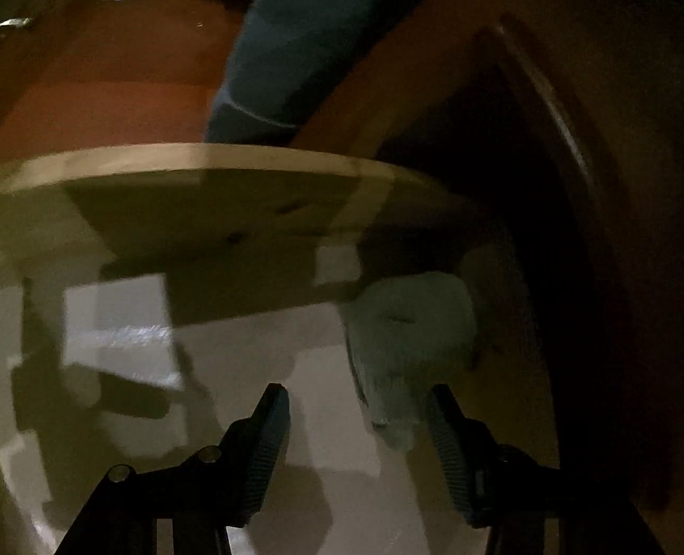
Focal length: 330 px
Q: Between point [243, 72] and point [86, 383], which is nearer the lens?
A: point [86, 383]
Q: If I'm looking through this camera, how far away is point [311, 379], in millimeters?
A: roughly 152 mm
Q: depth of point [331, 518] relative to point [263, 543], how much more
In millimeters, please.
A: roughly 21 mm
